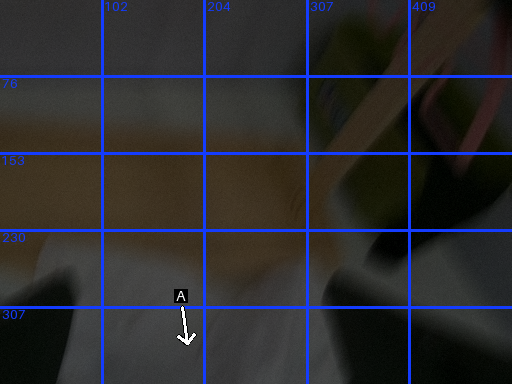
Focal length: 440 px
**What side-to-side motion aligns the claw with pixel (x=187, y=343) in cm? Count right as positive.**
-2.7

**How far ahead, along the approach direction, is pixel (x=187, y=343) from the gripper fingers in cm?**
16.5

